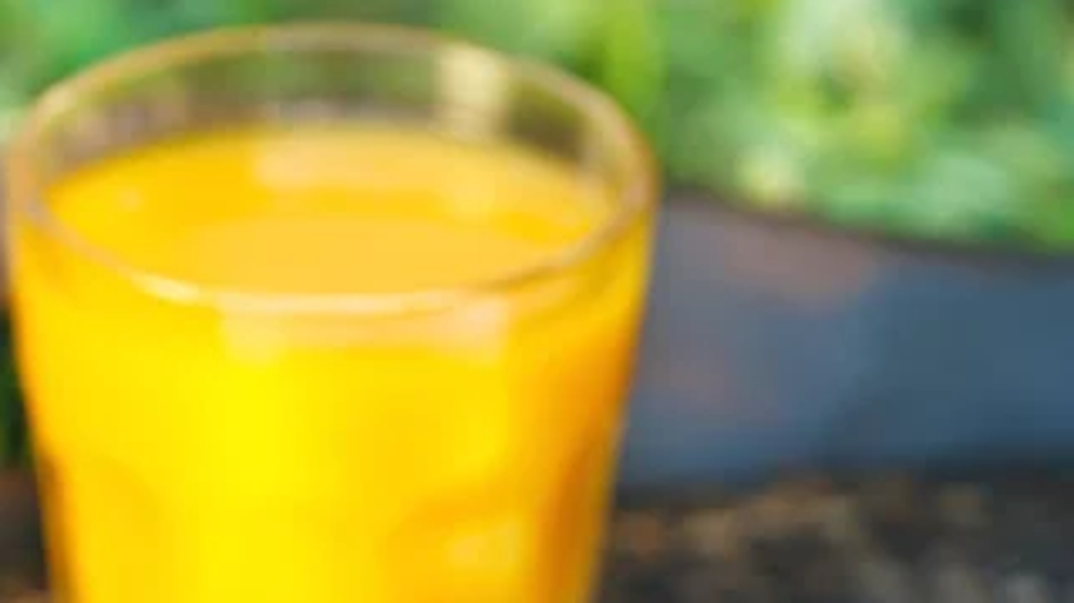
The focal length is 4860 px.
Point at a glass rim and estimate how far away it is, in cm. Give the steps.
Location: (338, 35)
Opposite edges: (8, 156), (654, 176)
Apparent size = √((654 − 8)² + (176 − 156)²) = 646 px
Physical size ≈ 7.7 cm
Depth = focal length × physical size ÷ apparent size = 4860 × 7.7 ÷ 646 = 57.9 cm
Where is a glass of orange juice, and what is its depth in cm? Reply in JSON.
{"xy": [321, 382], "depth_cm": 55.0}
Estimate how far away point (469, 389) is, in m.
0.55
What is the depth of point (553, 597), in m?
0.58
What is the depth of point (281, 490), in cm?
56.0
